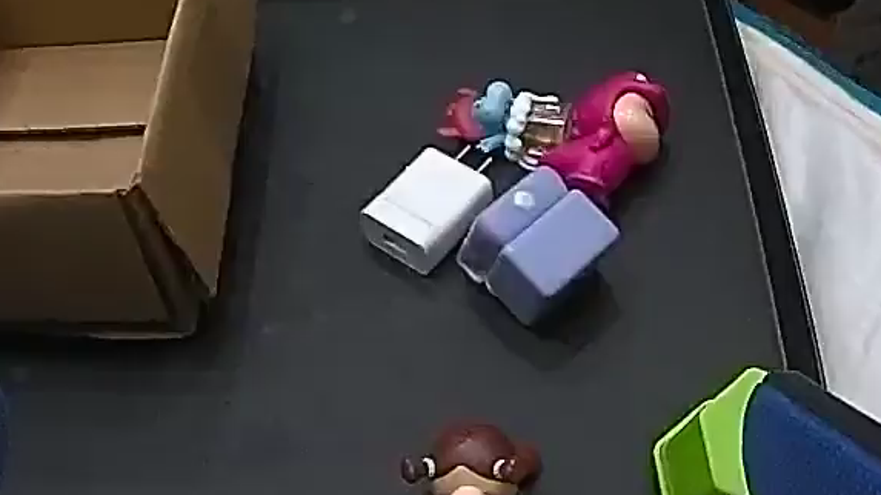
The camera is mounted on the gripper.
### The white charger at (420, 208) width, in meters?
about 0.054 m

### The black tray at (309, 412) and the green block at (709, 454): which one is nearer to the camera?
the green block

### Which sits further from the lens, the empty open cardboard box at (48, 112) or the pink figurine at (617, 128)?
the empty open cardboard box

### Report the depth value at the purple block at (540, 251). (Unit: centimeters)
about 44.5 cm

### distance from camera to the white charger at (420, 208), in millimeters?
about 494 mm

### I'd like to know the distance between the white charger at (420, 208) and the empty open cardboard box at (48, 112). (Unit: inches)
about 8.4 in

